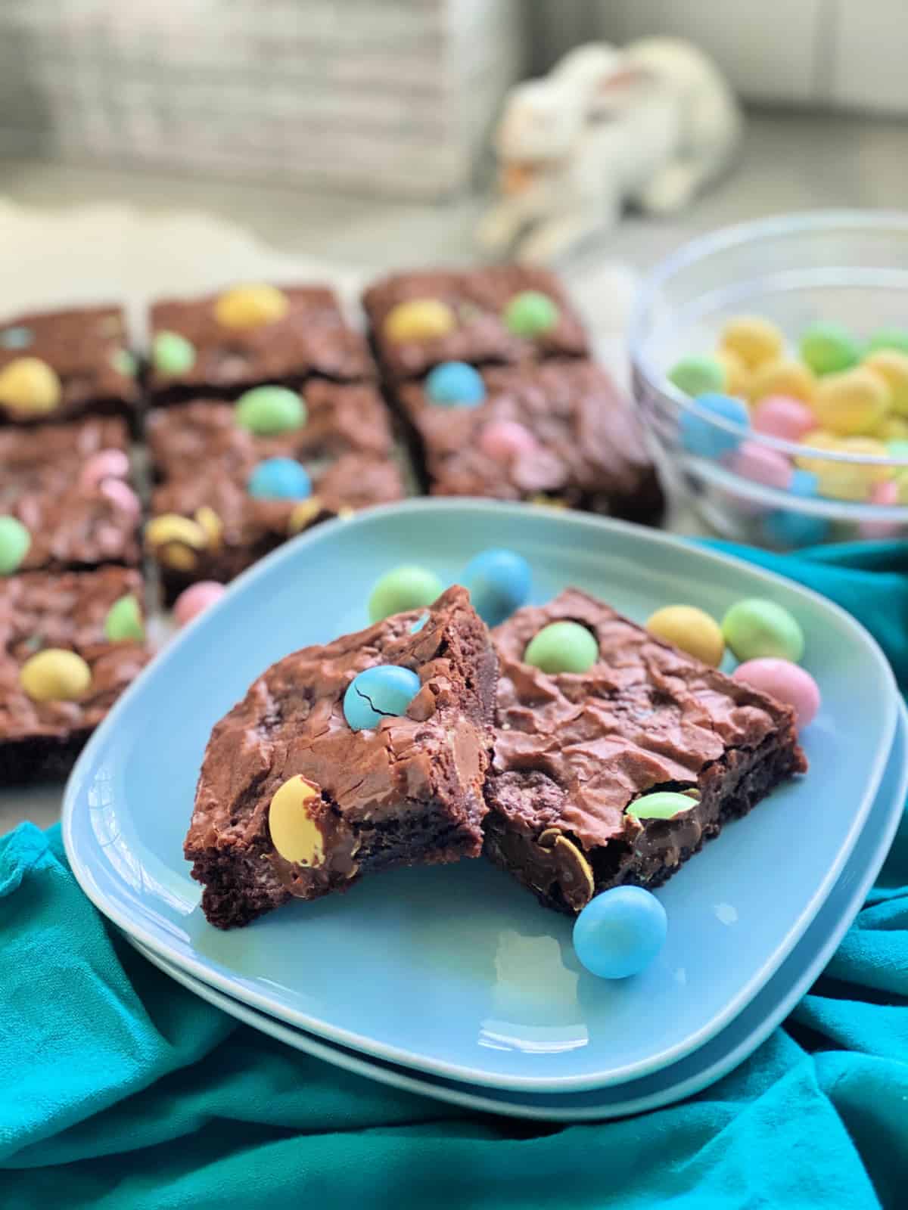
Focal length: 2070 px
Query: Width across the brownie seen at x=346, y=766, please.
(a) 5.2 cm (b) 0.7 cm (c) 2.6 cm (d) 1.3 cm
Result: (a)
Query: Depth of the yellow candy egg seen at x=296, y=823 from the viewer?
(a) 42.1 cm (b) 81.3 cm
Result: (a)
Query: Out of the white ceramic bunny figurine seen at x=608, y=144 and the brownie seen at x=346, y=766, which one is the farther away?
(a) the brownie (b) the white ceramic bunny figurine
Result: (b)
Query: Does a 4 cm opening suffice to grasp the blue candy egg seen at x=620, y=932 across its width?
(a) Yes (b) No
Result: (a)
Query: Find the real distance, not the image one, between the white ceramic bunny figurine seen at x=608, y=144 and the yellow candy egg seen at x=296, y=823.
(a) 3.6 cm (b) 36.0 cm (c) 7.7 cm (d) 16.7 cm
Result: (b)
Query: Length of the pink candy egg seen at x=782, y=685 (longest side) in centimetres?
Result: 2.1 cm
